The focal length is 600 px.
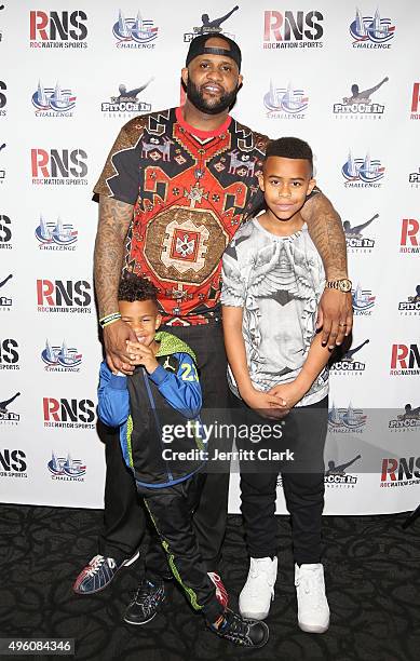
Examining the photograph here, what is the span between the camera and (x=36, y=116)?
314cm

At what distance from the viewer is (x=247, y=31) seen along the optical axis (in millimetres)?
2982

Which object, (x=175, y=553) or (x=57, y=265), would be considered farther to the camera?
(x=57, y=265)

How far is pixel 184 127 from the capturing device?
255 cm

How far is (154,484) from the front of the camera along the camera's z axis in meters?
2.32

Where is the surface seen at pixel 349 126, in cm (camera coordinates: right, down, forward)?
(72, -105, 309)

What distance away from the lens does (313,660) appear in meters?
2.49

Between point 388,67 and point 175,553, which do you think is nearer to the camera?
point 175,553

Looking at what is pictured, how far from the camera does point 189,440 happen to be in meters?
2.34

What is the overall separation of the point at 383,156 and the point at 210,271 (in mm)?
1258

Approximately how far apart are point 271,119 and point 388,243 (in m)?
0.91

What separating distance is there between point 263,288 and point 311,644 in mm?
1546

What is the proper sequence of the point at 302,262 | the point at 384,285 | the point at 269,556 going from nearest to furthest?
the point at 302,262, the point at 269,556, the point at 384,285

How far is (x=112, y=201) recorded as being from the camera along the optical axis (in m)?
2.54

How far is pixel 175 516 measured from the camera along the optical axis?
2.33 m

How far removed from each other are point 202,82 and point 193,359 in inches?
44.4

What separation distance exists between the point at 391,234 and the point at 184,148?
1.33 metres

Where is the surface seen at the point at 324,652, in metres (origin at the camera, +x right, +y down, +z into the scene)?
(0.48, 1.36, 2.53)

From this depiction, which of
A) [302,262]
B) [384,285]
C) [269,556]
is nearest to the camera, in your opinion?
[302,262]

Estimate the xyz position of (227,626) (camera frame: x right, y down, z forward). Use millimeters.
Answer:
(72, 1230, 2482)

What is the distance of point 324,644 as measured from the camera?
257cm

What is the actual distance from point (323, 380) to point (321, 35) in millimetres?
1751

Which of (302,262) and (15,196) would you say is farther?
(15,196)
